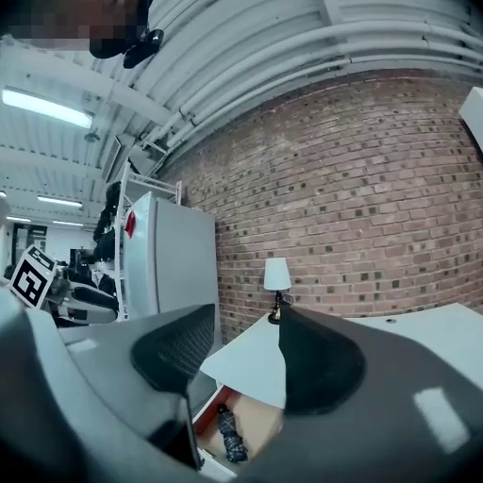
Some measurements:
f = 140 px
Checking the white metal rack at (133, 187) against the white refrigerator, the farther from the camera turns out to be the white metal rack.
